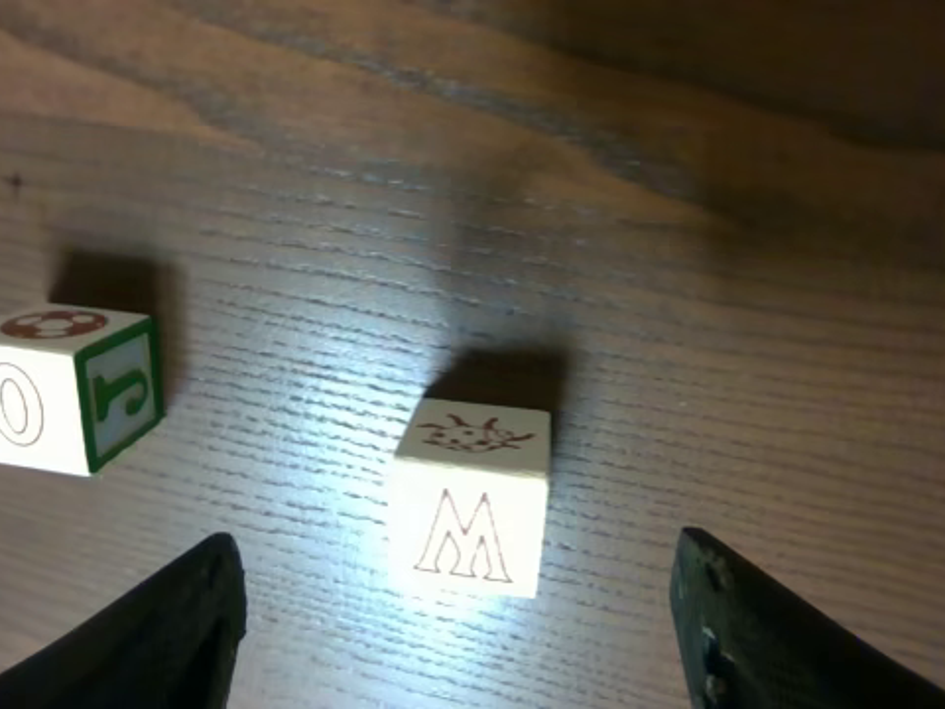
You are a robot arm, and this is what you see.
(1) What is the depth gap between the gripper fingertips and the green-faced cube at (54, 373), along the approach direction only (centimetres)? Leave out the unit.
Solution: 4.4
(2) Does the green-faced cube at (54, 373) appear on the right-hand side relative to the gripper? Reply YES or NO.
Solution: NO
